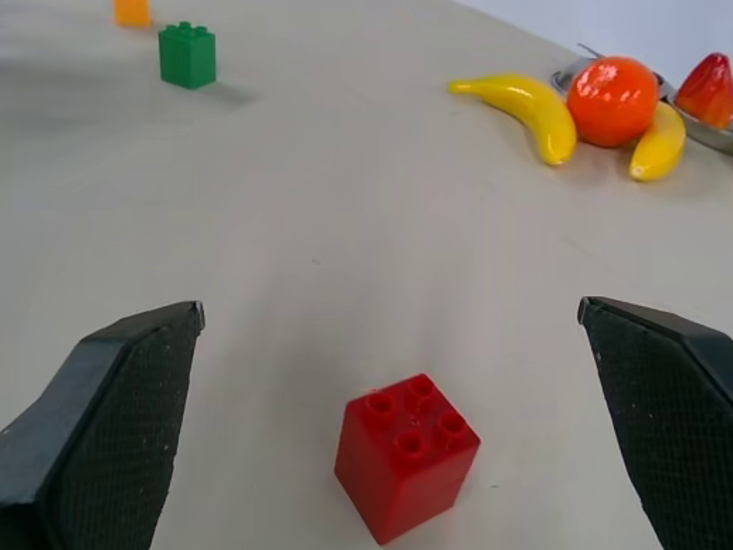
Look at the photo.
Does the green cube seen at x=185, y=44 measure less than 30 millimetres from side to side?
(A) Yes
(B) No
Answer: (B) No
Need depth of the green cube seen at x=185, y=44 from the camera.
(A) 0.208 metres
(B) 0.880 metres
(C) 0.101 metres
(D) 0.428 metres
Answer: (D) 0.428 metres
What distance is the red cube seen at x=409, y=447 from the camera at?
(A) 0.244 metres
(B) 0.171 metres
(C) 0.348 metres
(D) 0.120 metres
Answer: (B) 0.171 metres
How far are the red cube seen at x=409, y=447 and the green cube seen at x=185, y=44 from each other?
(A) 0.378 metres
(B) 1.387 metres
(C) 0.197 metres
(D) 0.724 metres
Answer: (A) 0.378 metres
